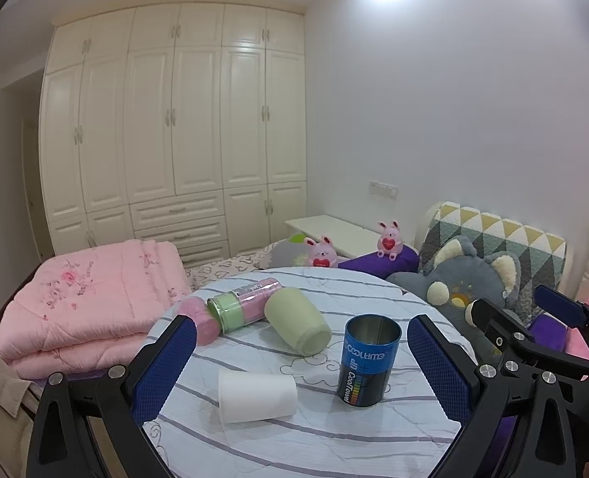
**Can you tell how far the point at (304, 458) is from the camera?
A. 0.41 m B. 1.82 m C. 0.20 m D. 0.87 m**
C.

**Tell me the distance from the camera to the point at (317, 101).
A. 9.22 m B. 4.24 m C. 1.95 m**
C.

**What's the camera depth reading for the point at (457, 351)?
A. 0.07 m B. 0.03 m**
A.

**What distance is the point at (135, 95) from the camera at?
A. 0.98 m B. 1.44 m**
B.

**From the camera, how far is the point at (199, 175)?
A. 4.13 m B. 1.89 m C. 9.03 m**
B.

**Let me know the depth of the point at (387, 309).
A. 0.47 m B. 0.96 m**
A.

